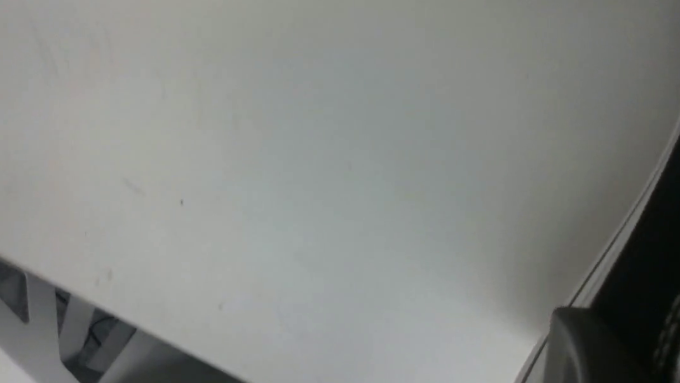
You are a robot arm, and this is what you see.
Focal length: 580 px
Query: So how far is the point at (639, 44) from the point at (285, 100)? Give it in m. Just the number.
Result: 0.111
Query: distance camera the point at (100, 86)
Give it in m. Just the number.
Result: 0.216
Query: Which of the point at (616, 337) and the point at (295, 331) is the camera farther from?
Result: point at (295, 331)
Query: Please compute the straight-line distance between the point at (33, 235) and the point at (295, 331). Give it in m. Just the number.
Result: 0.114
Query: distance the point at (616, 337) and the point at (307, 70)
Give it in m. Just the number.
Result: 0.132
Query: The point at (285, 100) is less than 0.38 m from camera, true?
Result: yes
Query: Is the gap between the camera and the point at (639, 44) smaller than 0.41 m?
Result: yes
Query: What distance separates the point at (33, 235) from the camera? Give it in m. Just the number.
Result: 0.237
